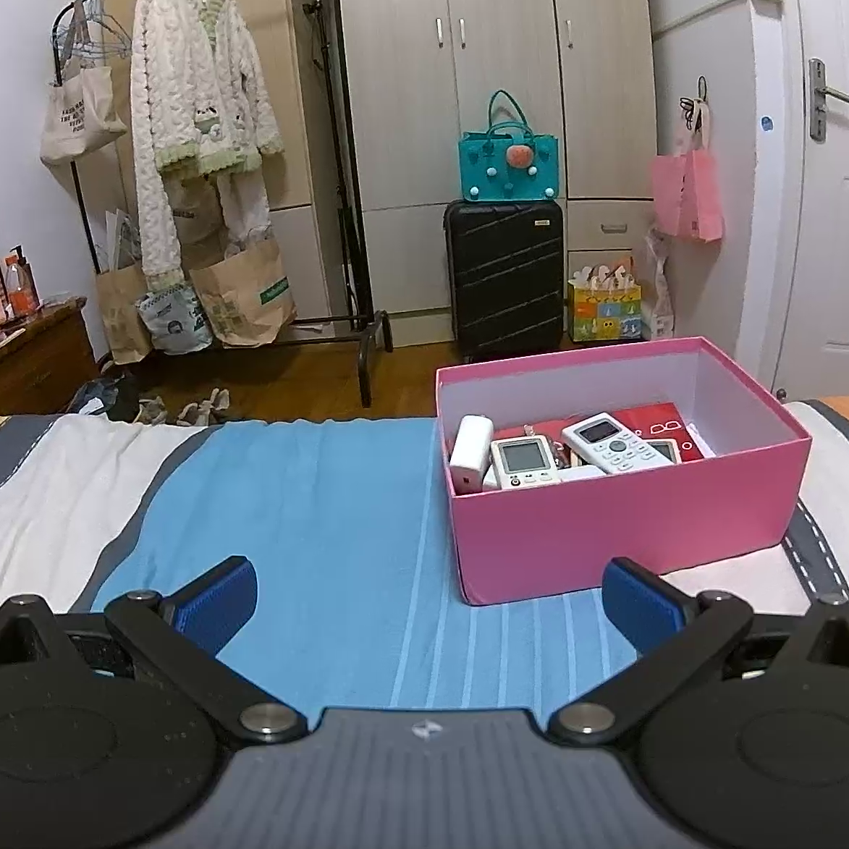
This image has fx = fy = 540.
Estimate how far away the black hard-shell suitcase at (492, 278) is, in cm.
170.9
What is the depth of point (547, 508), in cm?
35.4
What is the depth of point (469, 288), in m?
1.64
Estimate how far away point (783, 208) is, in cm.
106.2
